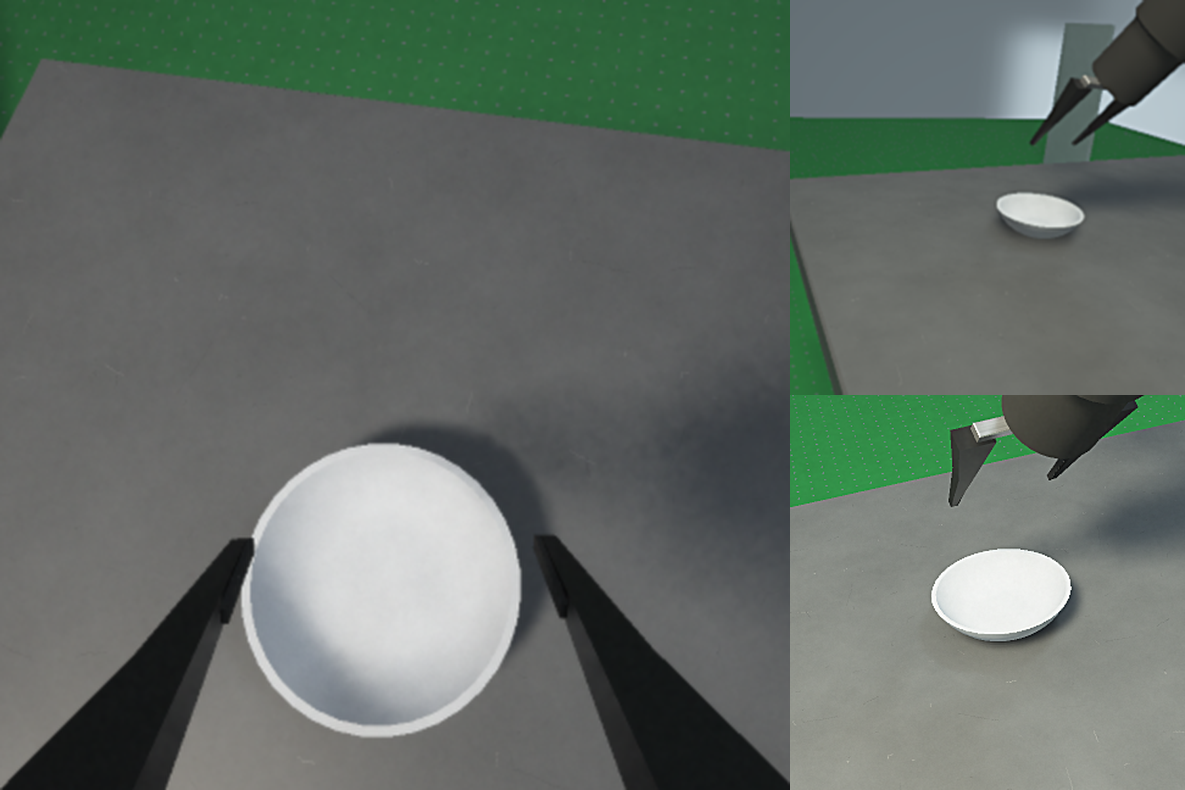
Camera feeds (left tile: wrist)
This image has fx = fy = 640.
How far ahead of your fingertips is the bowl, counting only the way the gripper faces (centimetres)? 6.9
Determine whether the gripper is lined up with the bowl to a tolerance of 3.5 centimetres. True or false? false
